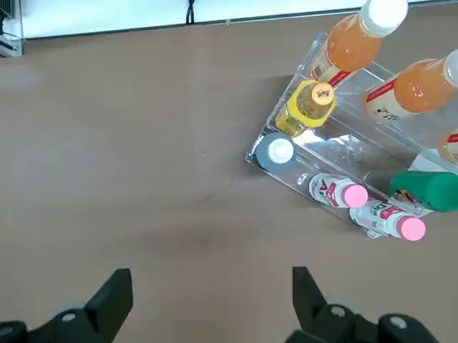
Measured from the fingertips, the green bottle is forty-three centimetres away.
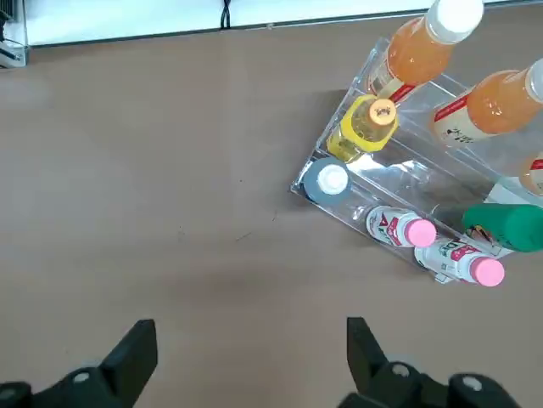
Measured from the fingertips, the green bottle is forty-three centimetres away.
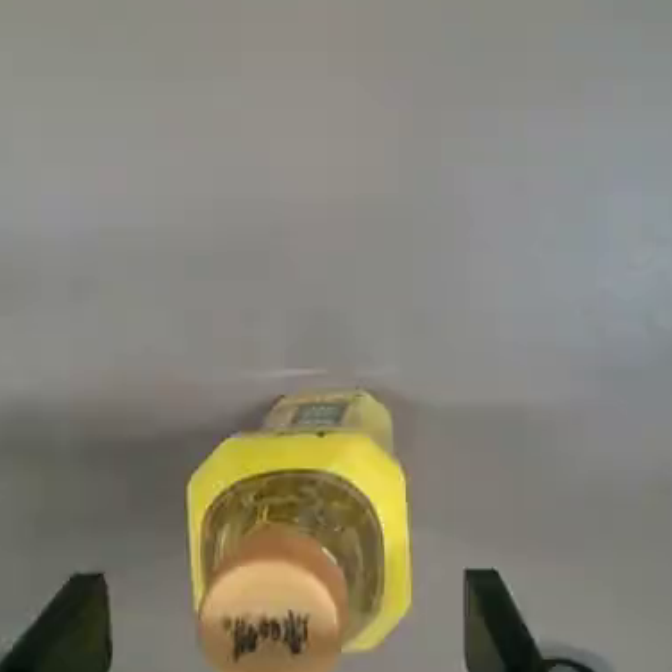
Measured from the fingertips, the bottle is two centimetres away.
